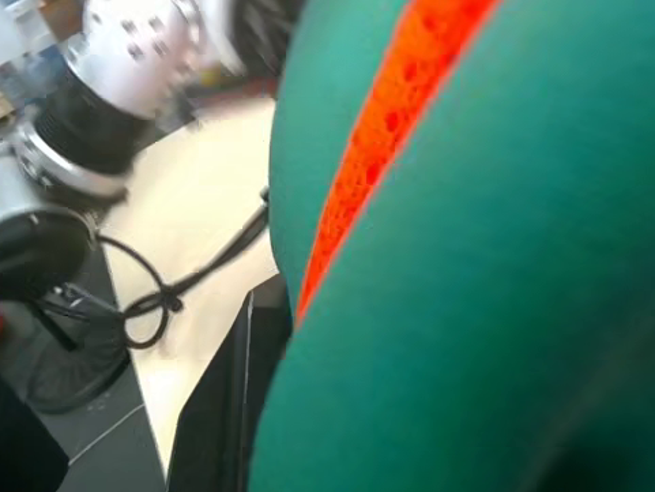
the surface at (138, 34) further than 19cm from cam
Yes.
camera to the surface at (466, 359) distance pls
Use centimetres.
4.6
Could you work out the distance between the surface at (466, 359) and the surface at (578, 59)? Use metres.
0.025
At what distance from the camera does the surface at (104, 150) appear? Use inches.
10.5
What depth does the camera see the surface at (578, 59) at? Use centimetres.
4.1
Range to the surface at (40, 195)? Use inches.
10.4
